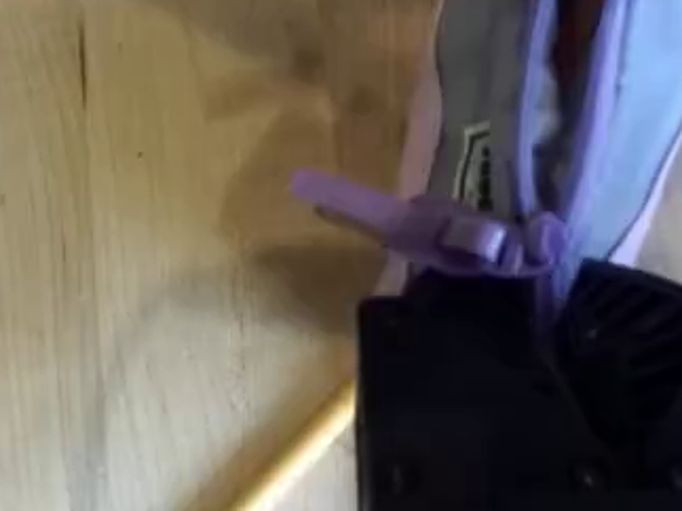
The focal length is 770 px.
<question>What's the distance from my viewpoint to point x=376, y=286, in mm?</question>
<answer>261 millimetres</answer>
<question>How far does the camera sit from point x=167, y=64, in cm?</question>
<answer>28.2 centimetres</answer>
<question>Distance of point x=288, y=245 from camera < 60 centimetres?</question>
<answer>yep</answer>
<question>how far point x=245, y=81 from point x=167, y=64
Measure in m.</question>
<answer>0.031 metres</answer>
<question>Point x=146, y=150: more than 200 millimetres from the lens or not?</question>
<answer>yep</answer>
